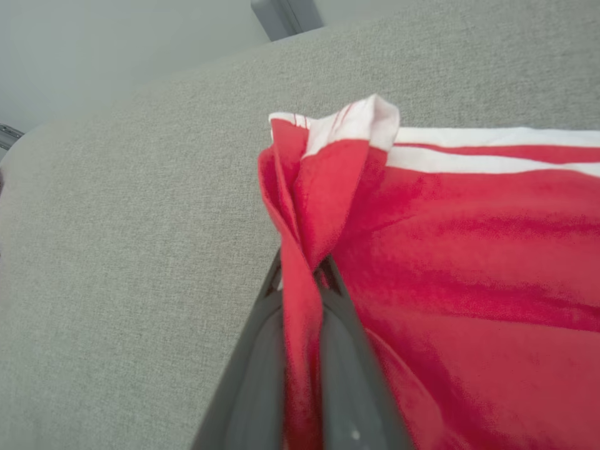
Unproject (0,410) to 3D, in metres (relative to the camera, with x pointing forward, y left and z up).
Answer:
(0.282, 0.300, -0.186)

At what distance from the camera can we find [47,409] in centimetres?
24.9

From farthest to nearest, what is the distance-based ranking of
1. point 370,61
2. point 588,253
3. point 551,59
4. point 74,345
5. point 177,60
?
point 177,60, point 74,345, point 370,61, point 551,59, point 588,253

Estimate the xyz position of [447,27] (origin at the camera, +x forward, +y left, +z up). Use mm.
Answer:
(212, -102, 137)

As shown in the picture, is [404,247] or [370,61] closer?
[404,247]

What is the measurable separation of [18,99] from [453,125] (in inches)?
45.44

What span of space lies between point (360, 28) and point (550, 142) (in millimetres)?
172

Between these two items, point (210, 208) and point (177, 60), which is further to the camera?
point (177, 60)

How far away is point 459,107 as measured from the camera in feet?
0.60

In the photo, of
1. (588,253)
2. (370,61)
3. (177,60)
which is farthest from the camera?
(177,60)

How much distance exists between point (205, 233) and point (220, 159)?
63mm

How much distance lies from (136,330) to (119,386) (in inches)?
1.64

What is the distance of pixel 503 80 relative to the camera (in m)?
0.18

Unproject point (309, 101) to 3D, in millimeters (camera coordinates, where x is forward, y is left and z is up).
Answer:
(232, -7, 93)

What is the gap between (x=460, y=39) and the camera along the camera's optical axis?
7.95 inches

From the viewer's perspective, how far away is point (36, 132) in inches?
17.62

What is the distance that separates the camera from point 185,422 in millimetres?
190

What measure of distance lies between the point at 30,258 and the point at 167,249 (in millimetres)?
212

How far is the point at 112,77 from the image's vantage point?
745mm

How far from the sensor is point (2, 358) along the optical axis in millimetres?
299

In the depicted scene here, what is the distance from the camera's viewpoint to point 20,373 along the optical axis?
278mm

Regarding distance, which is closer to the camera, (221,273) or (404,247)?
(404,247)
